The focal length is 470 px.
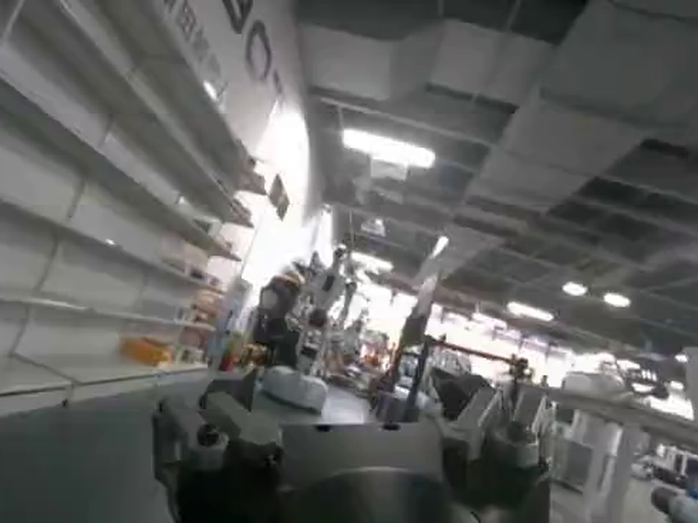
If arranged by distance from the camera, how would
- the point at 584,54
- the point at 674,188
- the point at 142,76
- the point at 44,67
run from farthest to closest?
1. the point at 674,188
2. the point at 584,54
3. the point at 142,76
4. the point at 44,67

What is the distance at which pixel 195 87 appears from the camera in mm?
2443

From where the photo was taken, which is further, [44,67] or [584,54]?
[584,54]

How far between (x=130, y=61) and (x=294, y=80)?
3033mm

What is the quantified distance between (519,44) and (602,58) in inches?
36.09

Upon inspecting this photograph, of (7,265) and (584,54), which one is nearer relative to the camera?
(7,265)

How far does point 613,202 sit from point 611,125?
72.96 inches

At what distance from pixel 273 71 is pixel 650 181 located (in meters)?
3.722

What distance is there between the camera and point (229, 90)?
3.471 meters

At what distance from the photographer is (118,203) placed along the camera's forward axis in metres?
2.416

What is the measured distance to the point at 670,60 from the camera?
9.898ft

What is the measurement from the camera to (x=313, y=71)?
17.251ft

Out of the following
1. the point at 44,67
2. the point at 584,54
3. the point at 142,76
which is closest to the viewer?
the point at 44,67

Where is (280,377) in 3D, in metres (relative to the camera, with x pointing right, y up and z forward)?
(-0.644, -1.084, 4.368)

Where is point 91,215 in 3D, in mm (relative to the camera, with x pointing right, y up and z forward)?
(-1252, 224, 2226)

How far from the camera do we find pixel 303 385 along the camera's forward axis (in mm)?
4348

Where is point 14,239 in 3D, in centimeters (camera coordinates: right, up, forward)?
(-135.2, 8.9, 182.8)

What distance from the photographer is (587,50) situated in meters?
3.198

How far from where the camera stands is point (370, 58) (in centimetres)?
462.4

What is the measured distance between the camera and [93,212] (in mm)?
2232

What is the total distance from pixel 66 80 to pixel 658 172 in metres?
4.947

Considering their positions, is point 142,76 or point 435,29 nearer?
point 142,76

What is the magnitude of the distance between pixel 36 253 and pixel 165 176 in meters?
1.054
